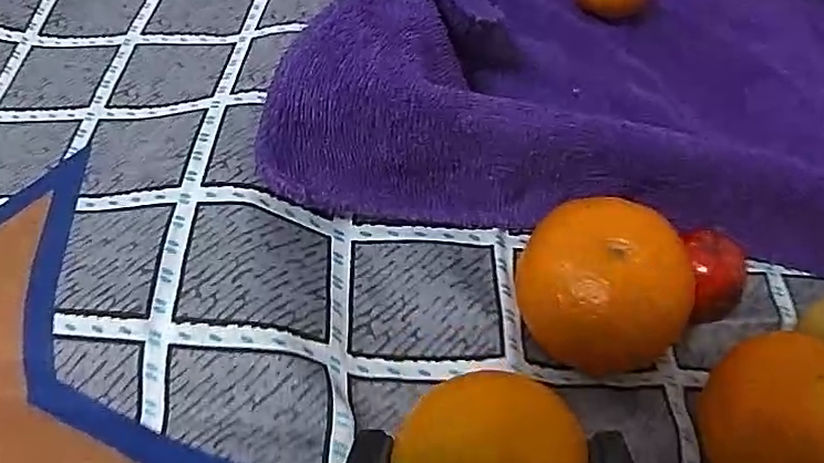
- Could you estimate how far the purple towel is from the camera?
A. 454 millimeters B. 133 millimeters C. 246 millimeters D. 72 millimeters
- C
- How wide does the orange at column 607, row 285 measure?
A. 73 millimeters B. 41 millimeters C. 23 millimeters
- B
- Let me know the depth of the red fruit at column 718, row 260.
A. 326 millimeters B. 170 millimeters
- B
